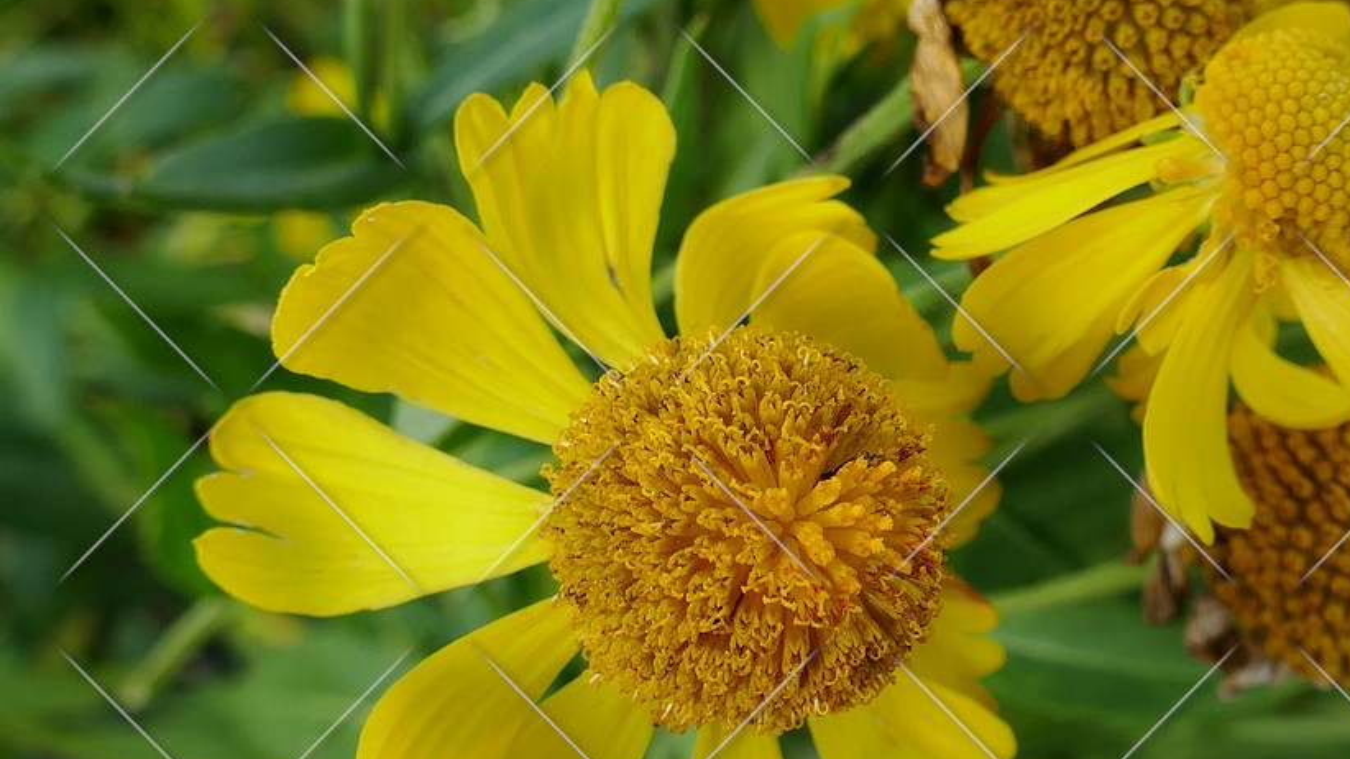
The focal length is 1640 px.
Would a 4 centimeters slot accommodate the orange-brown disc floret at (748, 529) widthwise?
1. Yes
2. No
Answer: 1
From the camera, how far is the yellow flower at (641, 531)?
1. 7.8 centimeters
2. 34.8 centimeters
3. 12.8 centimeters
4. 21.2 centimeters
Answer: 1
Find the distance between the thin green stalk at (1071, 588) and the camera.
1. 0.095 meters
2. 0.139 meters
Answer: 1
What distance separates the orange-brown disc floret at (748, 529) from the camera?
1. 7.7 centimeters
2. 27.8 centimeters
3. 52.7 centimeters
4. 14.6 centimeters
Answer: 1
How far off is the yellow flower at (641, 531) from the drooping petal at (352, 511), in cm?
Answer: 1.6 centimeters.
